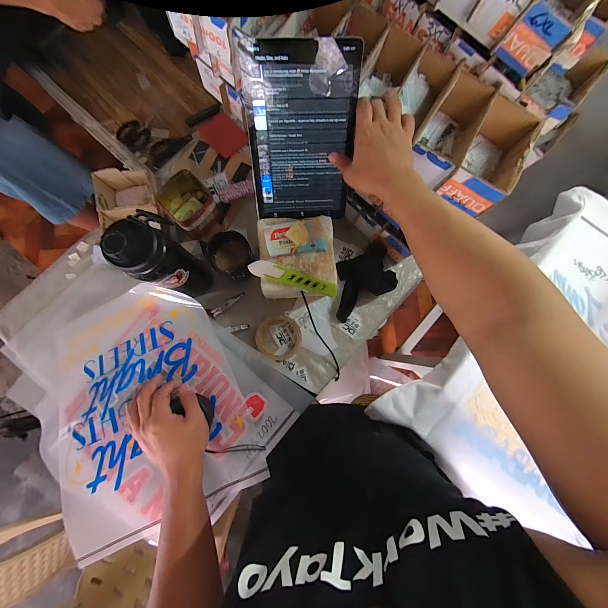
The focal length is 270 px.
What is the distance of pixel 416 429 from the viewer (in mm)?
462

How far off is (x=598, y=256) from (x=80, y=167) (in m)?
1.356

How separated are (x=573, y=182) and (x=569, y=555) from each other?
100.2cm

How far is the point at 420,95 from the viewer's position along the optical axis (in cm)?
45.6

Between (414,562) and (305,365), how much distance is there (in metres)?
0.392

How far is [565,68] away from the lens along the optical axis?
499 mm

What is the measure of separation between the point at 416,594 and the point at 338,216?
0.496m

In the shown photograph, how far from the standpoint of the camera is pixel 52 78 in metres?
0.676

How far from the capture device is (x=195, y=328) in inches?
18.28

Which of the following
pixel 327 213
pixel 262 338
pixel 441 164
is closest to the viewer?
pixel 441 164

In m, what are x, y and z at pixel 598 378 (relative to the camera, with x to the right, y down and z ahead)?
(0.202, 0.051, 0.187)

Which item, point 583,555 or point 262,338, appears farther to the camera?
point 262,338

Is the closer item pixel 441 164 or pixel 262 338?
pixel 441 164

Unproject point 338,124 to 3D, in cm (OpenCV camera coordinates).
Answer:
(5.3, -27.4, 41.5)

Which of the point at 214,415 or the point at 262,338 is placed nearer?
the point at 214,415

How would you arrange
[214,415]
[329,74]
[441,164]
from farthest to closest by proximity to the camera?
1. [214,415]
2. [441,164]
3. [329,74]

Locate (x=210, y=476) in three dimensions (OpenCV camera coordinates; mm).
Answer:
(-149, 277, 437)

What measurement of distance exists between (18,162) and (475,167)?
1.103 metres

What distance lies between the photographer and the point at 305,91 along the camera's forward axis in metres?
0.386

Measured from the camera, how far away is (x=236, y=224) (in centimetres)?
60.9

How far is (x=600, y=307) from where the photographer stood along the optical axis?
492 mm

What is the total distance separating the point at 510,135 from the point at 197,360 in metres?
0.653

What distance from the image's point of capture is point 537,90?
575 mm
